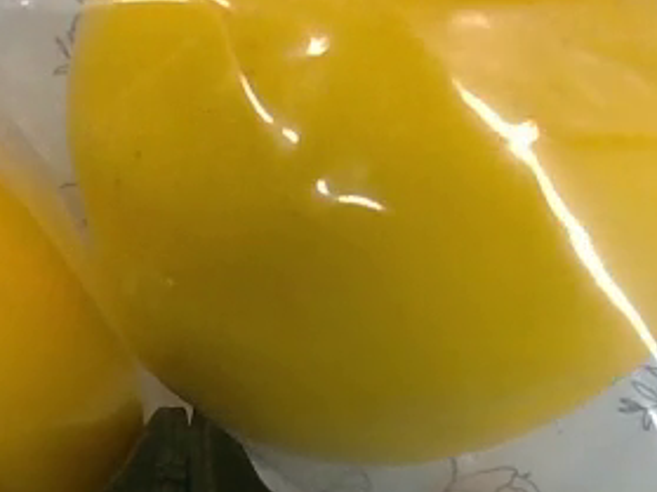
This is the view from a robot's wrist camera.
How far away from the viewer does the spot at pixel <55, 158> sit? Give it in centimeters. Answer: Approximately 16.0 centimeters
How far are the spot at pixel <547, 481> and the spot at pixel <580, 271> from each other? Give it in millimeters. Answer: Approximately 59 millimeters
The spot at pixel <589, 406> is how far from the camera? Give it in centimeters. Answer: Approximately 16.1 centimeters
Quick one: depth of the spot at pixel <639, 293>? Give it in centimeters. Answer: Approximately 12.4 centimeters
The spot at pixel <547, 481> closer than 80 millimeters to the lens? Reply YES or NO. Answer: NO
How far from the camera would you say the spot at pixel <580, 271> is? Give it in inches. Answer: Approximately 4.7 inches
